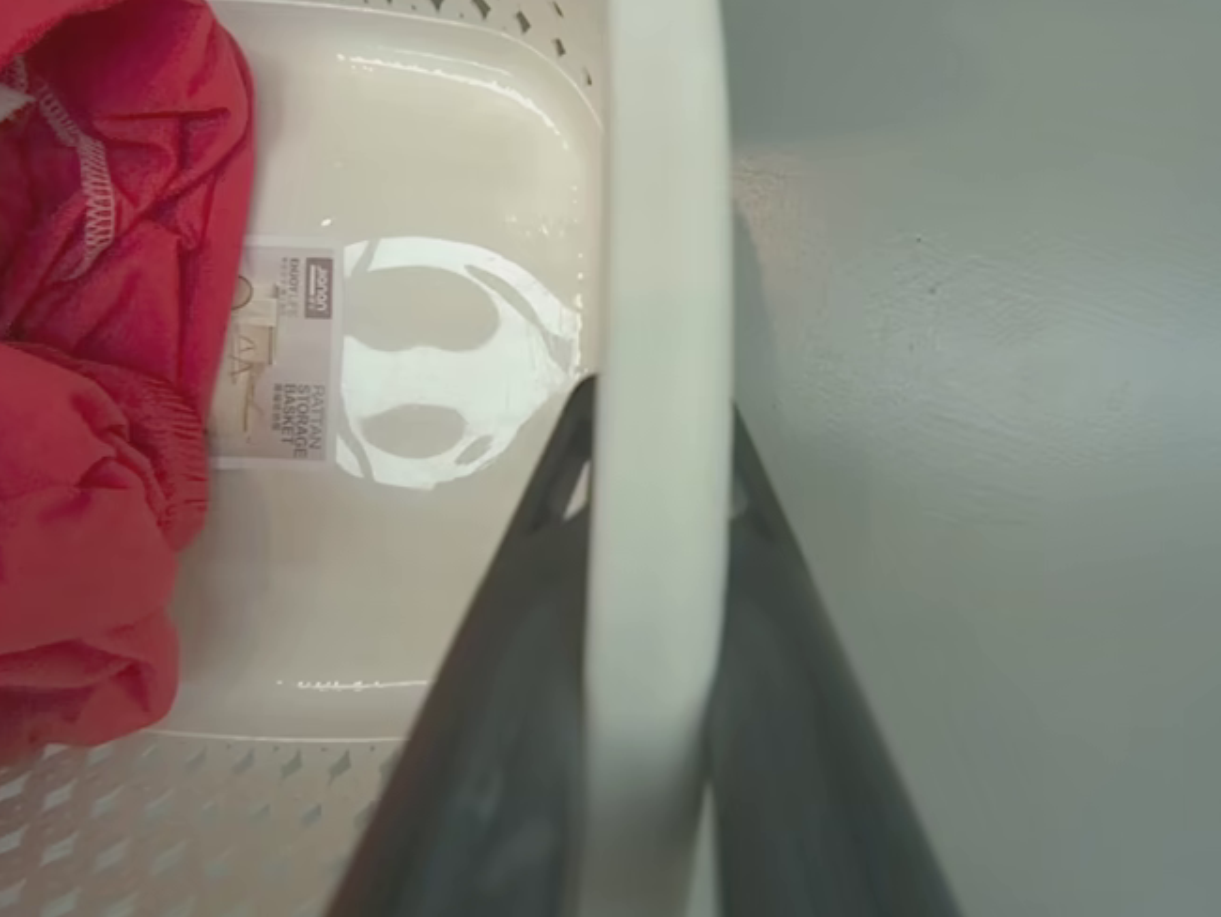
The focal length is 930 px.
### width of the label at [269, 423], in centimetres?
roughly 2.4 centimetres

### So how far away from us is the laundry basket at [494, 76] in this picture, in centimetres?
It's 20.6 centimetres away.

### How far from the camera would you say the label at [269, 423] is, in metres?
That's 0.205 metres.

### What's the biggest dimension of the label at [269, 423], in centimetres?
It comes to about 4.9 centimetres.

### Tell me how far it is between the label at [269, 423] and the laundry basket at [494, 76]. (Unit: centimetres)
Around 9.2 centimetres.

